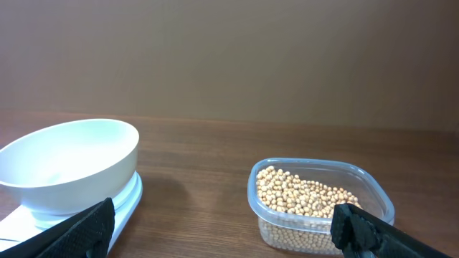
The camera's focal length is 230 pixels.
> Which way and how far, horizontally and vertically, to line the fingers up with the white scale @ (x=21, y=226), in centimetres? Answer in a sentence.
Go 25.2 cm left and 15.5 cm down.
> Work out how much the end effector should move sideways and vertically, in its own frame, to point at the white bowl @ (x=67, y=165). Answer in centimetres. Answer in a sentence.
Go 24.7 cm left and 12.7 cm down.
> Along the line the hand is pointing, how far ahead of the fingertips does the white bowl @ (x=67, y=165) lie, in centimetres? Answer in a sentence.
I'd say 22.6 cm.
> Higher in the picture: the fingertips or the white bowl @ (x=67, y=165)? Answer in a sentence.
The white bowl @ (x=67, y=165) is higher in the picture.
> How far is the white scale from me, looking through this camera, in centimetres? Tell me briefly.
Estimated at 28.2 cm.
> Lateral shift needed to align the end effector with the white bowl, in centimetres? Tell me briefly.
24.7 cm left, more or less.
